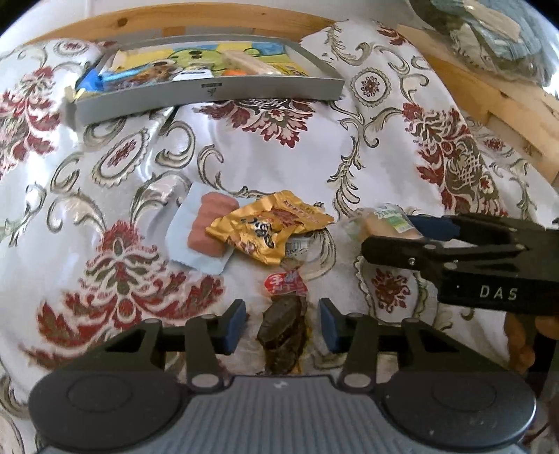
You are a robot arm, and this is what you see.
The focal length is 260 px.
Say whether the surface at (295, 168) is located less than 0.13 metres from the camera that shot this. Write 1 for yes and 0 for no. 0
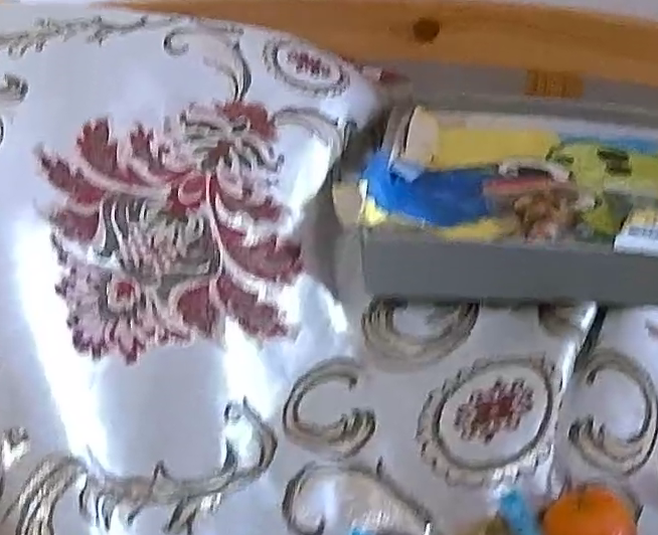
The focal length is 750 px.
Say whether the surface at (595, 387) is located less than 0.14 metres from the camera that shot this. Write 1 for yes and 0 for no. 0
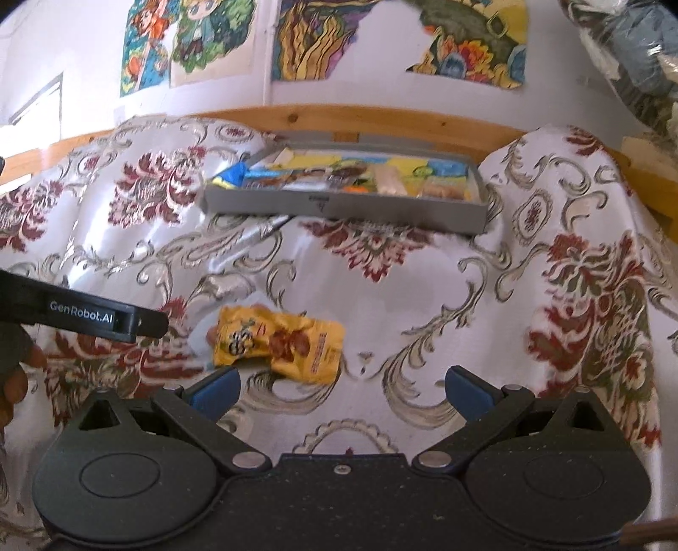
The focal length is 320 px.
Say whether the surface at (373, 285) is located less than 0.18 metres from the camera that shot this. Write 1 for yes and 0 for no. 0
